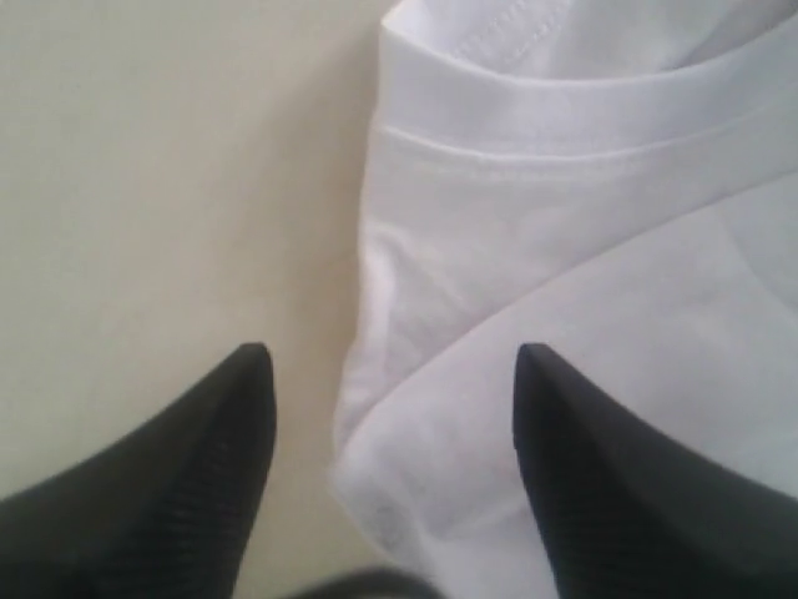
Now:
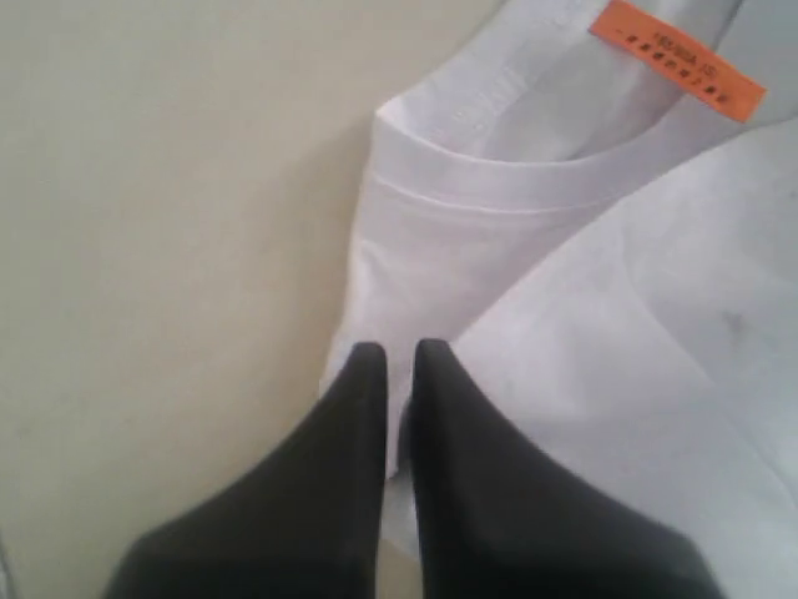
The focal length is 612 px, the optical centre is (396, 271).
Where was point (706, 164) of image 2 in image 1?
out of view
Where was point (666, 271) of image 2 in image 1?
out of view
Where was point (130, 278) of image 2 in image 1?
[59, 295]
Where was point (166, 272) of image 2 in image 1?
[109, 281]
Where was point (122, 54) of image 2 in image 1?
out of view
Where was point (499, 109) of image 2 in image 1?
out of view
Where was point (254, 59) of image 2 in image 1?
out of view
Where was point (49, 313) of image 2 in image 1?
out of view
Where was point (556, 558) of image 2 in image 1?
on the gripper
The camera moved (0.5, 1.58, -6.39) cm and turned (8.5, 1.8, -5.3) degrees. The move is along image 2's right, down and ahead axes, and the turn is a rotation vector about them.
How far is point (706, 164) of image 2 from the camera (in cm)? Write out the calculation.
In image 1: out of view, so can't triangulate
Depth: about 20.7 cm
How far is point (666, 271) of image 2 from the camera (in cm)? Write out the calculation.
In image 1: out of view, so can't triangulate
Depth: about 20.6 cm
